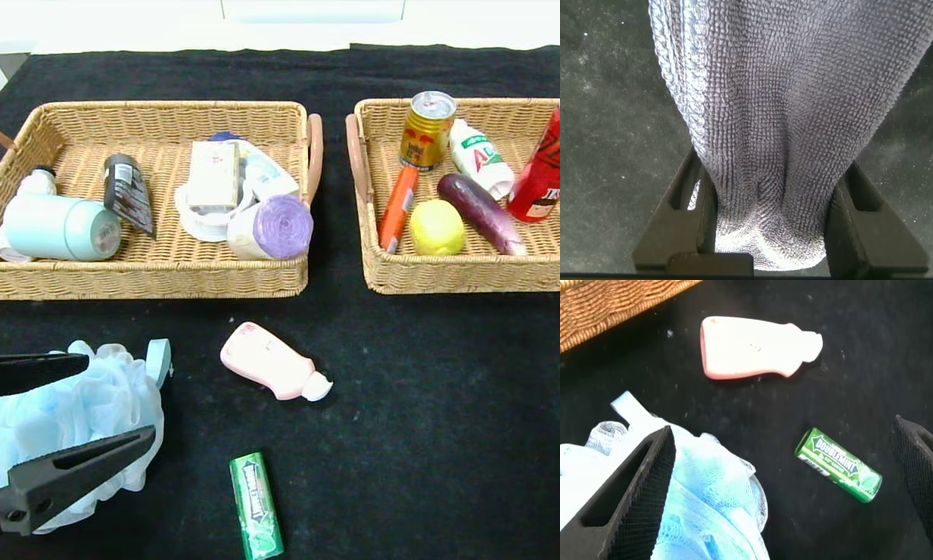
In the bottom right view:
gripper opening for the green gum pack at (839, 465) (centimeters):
3.0
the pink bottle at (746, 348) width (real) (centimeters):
4.7
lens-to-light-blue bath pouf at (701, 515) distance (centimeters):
13.4
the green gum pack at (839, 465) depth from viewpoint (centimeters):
25.9
